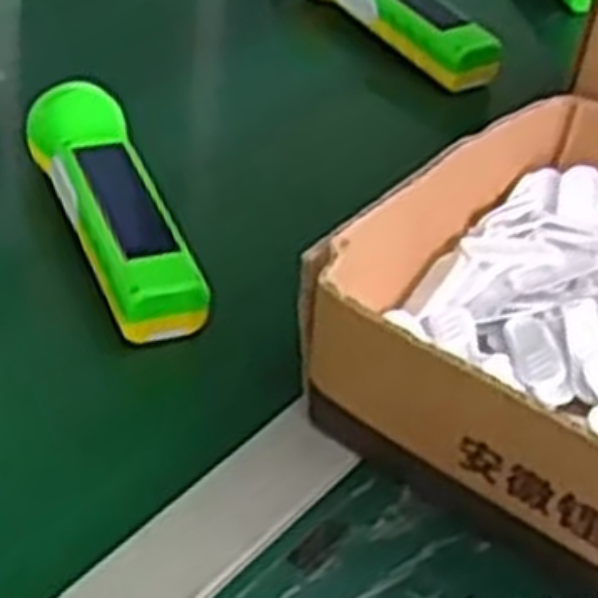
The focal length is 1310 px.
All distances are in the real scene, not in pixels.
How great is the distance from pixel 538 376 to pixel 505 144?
4.69 inches

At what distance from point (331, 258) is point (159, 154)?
0.59m

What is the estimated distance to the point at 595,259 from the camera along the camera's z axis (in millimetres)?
638

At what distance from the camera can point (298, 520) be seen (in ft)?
1.70

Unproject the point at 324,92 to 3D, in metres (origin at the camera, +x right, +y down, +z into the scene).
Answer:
(0.018, -0.149, 0.947)

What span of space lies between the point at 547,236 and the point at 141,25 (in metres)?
0.51

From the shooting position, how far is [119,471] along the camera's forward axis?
110.3cm

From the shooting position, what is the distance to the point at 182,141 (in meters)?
1.12

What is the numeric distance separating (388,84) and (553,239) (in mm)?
295

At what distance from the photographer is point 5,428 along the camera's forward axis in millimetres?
1090

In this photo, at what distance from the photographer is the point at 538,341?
592 mm

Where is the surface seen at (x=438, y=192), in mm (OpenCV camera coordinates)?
(62, -48, 596)

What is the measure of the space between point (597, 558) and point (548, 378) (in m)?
0.10

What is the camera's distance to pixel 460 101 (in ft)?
2.82

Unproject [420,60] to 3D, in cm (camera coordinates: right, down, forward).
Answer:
(7.7, -15.3, 84.4)

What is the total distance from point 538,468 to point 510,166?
0.21 metres

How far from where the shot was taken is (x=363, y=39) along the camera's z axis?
0.90 metres

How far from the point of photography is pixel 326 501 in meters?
0.53
